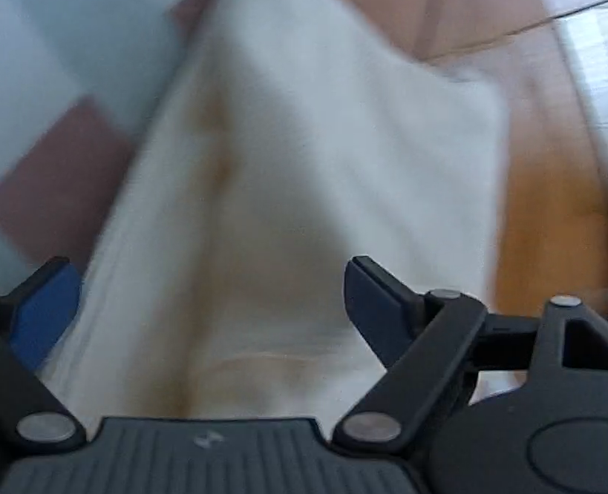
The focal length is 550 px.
From the lens, pixel x=415, y=317 is about 11.5 centimetres away.
The estimated depth of pixel x=603, y=479 from the camera is 6.1 centimetres.
In camera coordinates, pixel x=606, y=363 has a depth of 8.9 centimetres.
Looking through the camera, pixel x=384, y=313 is about 12.5 centimetres away.
Depth comparison of pixel x=604, y=334 and pixel x=150, y=429: the farther is pixel x=604, y=334.
The distance separating pixel x=603, y=479 and pixel x=415, y=317 is roughly 5.9 centimetres.
The distance from pixel x=604, y=334 to pixel x=150, y=429 is 8.0 centimetres.
The depth of pixel x=546, y=365 is 8.4 centimetres.
